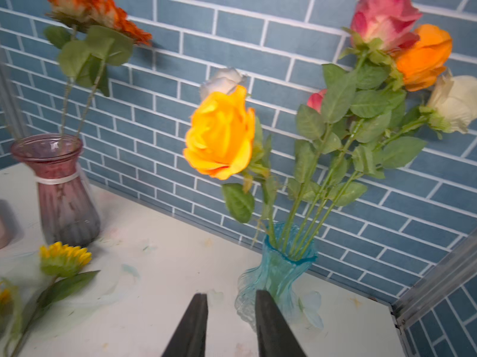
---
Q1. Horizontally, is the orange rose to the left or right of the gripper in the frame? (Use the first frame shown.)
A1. right

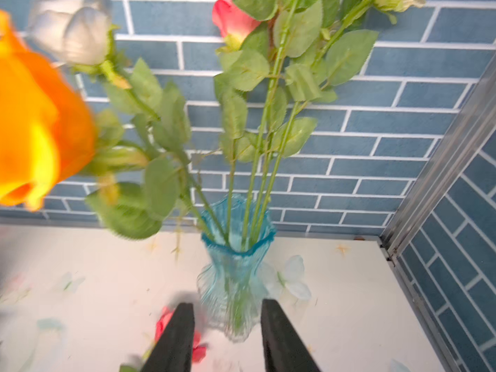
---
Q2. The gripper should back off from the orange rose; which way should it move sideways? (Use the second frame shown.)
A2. right

